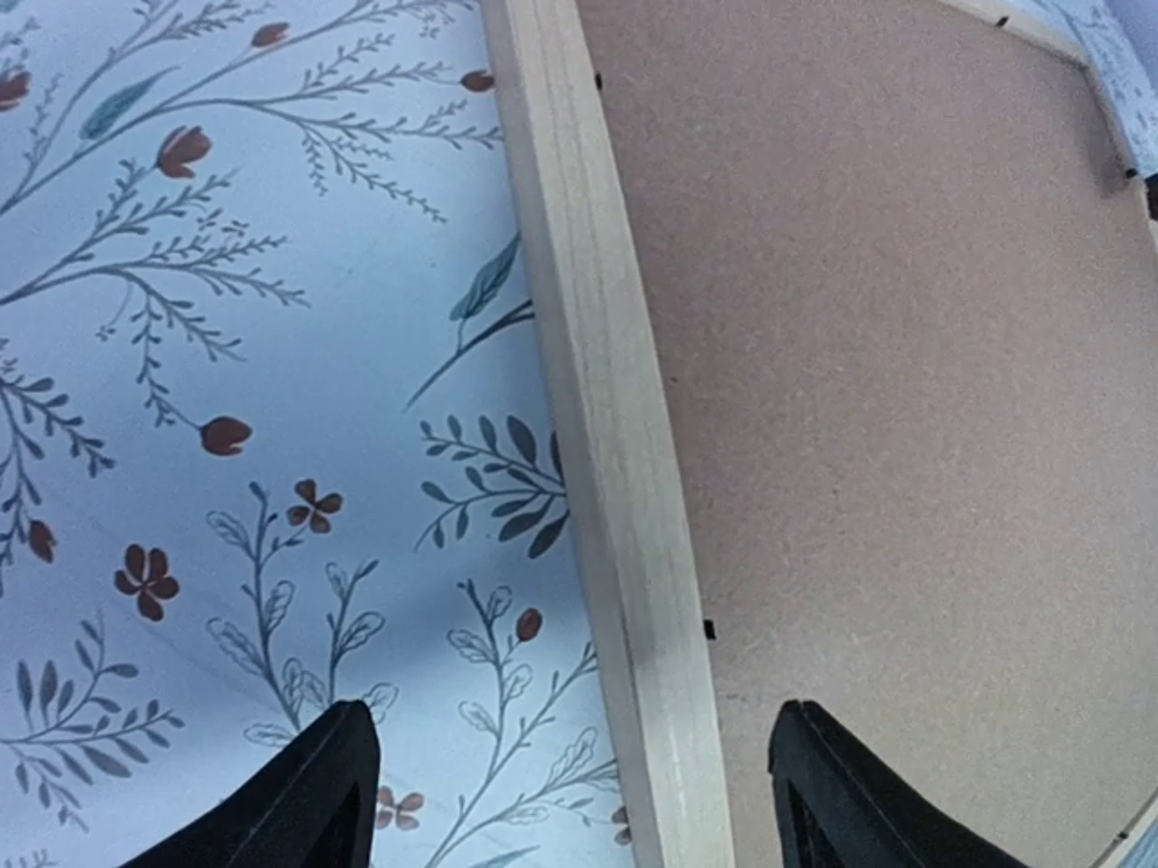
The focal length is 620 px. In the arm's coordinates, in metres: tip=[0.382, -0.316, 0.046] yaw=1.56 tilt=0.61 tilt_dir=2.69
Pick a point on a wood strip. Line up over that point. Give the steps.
Wood strip: at (605, 384)
Spot straight below the gripper: (521, 665)
Offset right in the picture ≈ 0.014 m
Offset up in the picture ≈ 0.063 m
Picture right, in the arm's axes = (cos(yaw), sin(yaw)) = (cos(1.56), sin(1.56)) = (0.011, 1.000)
Picture up, in the arm's axes = (-sin(yaw), cos(yaw)) = (-1.000, 0.011)
Move = offset right * picture right + offset up * picture up = 0.014 * (0.011, 1.000) + 0.063 * (-1.000, 0.011) = (-0.063, 0.015) m
Target = tip + move = (0.382, -0.316) + (-0.063, 0.015) = (0.319, -0.301) m
Distance to move = sqrt((-0.063)^2 + 0.015^2) = 0.065 m
Lined up already (within 0.02 m)? 0.065 >= 0.02, so no
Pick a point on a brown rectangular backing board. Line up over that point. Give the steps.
Brown rectangular backing board: at (894, 243)
Spot straight below the gripper: (521, 665)
Offset right in the picture ≈ 0.113 m
Offset up in the picture ≈ 0.113 m
Picture right, in the arm's axes = (cos(yaw), sin(yaw)) = (cos(1.56), sin(1.56)) = (0.011, 1.000)
Picture up, in the arm's axes = (-sin(yaw), cos(yaw)) = (-1.000, 0.011)
Move = offset right * picture right + offset up * picture up = 0.113 * (0.011, 1.000) + 0.113 * (-1.000, 0.011) = (-0.112, 0.114) m
Target = tip + move = (0.382, -0.316) + (-0.112, 0.114) = (0.270, -0.202) m
Distance to move = sqrt((-0.112)^2 + 0.114^2) = 0.160 m
Lined up already (within 0.02 m)? 0.160 >= 0.02, so no
